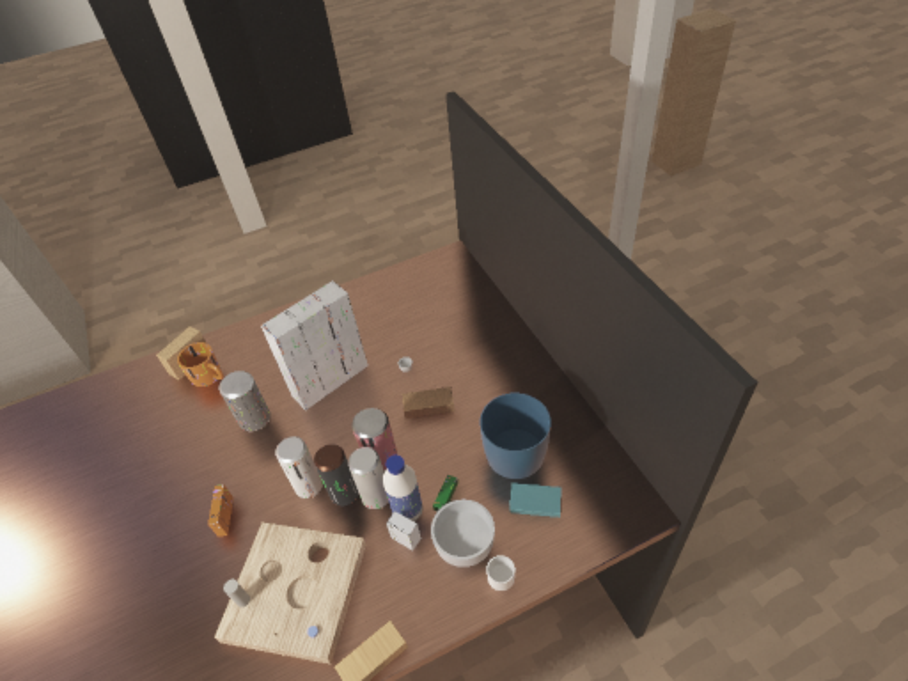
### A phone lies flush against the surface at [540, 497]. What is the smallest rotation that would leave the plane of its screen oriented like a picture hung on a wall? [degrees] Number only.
90

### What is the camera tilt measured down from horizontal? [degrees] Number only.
48

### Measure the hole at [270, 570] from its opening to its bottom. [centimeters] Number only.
0.7

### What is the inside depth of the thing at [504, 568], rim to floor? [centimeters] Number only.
3.1

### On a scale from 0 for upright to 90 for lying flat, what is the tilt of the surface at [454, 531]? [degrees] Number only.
90

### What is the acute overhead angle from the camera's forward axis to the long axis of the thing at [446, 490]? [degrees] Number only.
29

